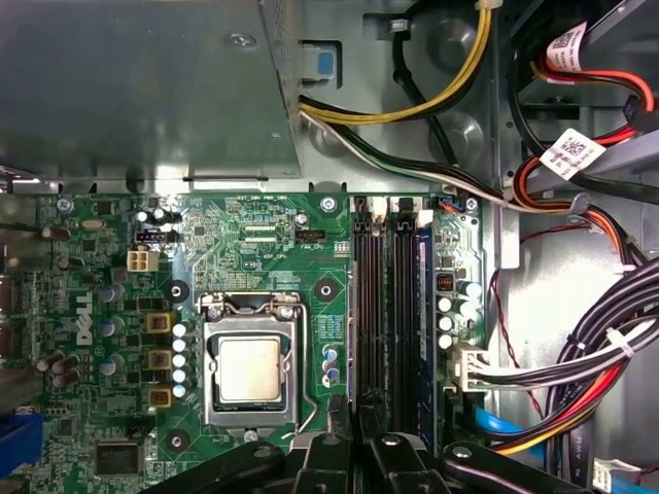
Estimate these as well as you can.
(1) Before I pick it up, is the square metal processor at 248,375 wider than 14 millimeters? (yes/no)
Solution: Yes
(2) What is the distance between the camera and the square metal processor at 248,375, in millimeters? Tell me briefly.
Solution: Close to 200 millimeters.
